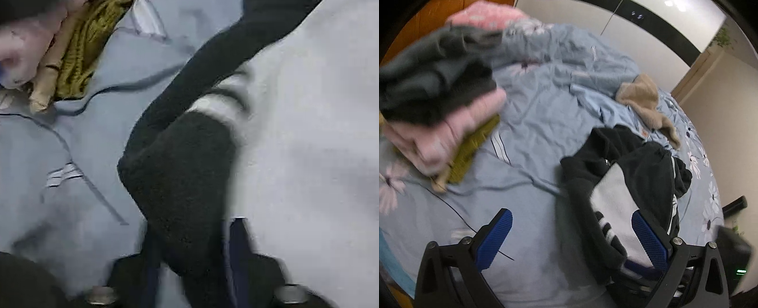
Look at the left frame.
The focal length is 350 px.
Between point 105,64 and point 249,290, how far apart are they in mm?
300

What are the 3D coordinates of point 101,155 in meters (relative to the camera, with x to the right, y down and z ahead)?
(-0.074, 0.002, 0.292)

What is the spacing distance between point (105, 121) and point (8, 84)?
11.6 cm

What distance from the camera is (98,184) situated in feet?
0.92

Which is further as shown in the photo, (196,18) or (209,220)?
(196,18)

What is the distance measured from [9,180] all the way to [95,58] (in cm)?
16.3

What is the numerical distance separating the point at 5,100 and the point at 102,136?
19.8 cm

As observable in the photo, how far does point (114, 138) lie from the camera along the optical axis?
11.58 inches

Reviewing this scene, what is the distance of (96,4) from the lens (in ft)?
1.17

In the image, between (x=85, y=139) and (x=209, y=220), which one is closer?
(x=209, y=220)

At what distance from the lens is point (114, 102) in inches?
12.24

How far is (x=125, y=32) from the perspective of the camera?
13.59 inches

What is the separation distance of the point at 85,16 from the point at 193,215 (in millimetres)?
307

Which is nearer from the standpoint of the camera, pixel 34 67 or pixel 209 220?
pixel 209 220

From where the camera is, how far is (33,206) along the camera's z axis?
308 mm

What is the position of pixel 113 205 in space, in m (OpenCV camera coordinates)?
(-0.059, 0.040, 0.267)

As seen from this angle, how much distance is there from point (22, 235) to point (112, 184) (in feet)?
0.38

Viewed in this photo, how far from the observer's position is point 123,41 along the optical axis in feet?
1.12

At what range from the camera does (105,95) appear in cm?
32.1

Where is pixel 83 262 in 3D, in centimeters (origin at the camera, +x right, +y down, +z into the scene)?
(-8.4, 8.7, 26.1)

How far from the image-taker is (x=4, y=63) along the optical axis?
0.30 m
